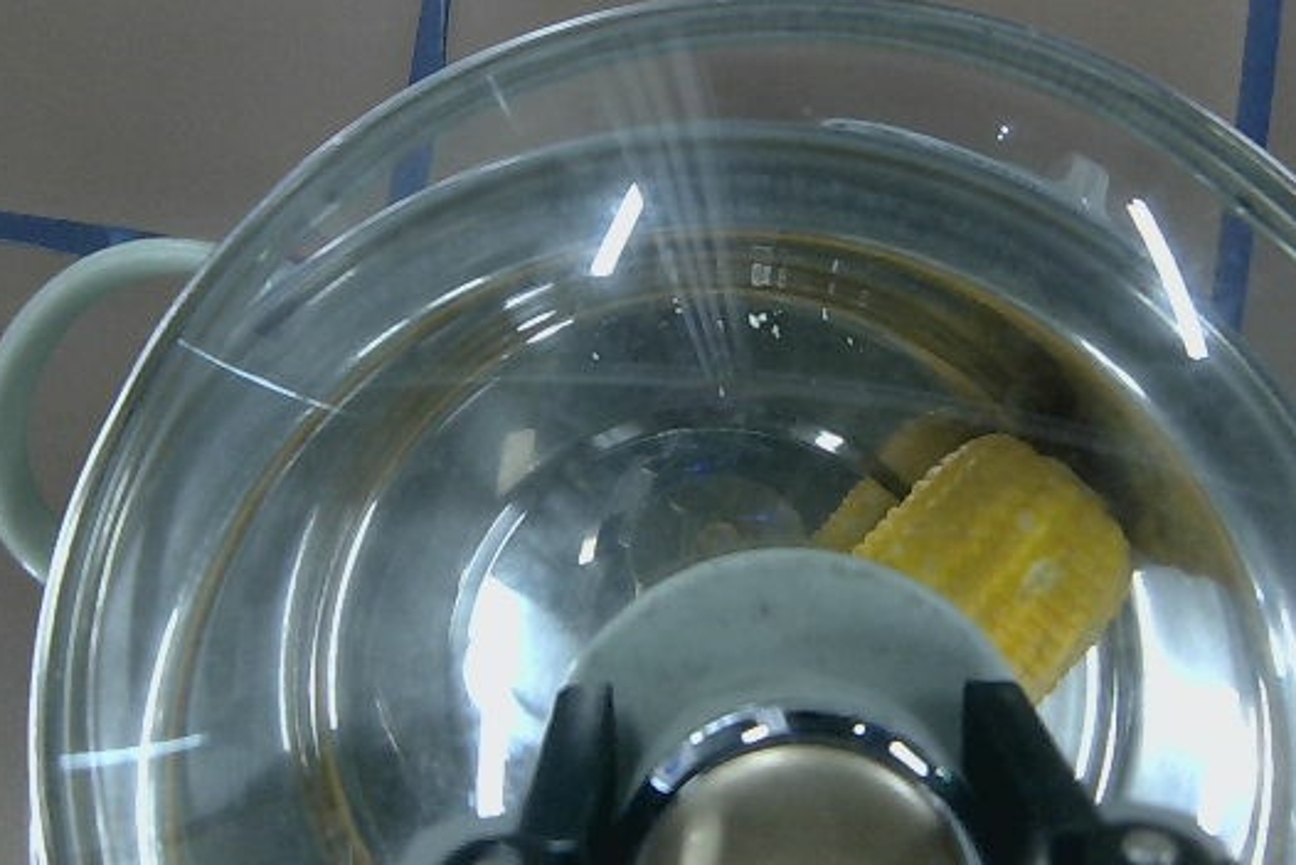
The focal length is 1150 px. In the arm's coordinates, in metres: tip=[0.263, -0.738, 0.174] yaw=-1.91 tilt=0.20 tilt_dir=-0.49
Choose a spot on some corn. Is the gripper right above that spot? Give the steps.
Corn: at (994, 531)
Going straight down, the gripper lands at: (786, 745)
Gap right in the picture ≈ 0.053 m
Gap up in the picture ≈ 0.022 m
Picture right, in the arm's axes = (cos(yaw), sin(yaw)) = (cos(-1.91), sin(-1.91)) = (-0.333, -0.943)
Picture up, in the arm's axes = (-sin(yaw), cos(yaw)) = (0.943, -0.333)
Move = gap right × picture right + gap up × picture up = 0.053 × (-0.333, -0.943) + 0.022 × (0.943, -0.333) = (0.003, -0.057) m
Target = tip + move = (0.263, -0.738) + (0.003, -0.057) = (0.266, -0.795) m
Distance to move = √(0.003² + (-0.057)²) = 0.057 m
Lined up (within 0.02 m)? 0.057 ≥ 0.02, so no
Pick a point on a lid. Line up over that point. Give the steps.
Lid: at (649, 311)
Going straight down, the gripper lands at: (786, 745)
Gap right in the picture ≈ -0.019 m
Gap up in the picture ≈ 0.070 m
Picture right, in the arm's axes = (cos(yaw), sin(yaw)) = (cos(-1.91), sin(-1.91)) = (-0.333, -0.943)
Picture up, in the arm's axes = (-sin(yaw), cos(yaw)) = (0.943, -0.333)
Move = gap right × picture right + gap up × picture up = -0.019 × (-0.333, -0.943) + 0.070 × (0.943, -0.333) = (0.072, -0.005) m
Target = tip + move = (0.263, -0.738) + (0.072, -0.005) = (0.335, -0.743) m
Distance to move = √(0.072² + (-0.005)²) = 0.072 m
Lined up to begin with (within 0.02 m)? 0.072 ≥ 0.02, so no
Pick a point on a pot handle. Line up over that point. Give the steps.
Pot handle: at (18, 395)
Going straight down, the gripper lands at: (786, 745)
Gap right in the picture ≈ -0.134 m
Gap up in the picture ≈ 0.052 m
Picture right, in the arm's axes = (cos(yaw), sin(yaw)) = (cos(-1.91), sin(-1.91)) = (-0.333, -0.943)
Picture up, in the arm's axes = (-sin(yaw), cos(yaw)) = (0.943, -0.333)
Move = gap right × picture right + gap up × picture up = -0.134 × (-0.333, -0.943) + 0.052 × (0.943, -0.333) = (0.094, 0.109) m
Target = tip + move = (0.263, -0.738) + (0.094, 0.109) = (0.357, -0.629) m
Distance to move = √(0.094² + 0.109²) = 0.144 m
Lined up to begin with (within 0.02 m)? 0.144 ≥ 0.02, so no
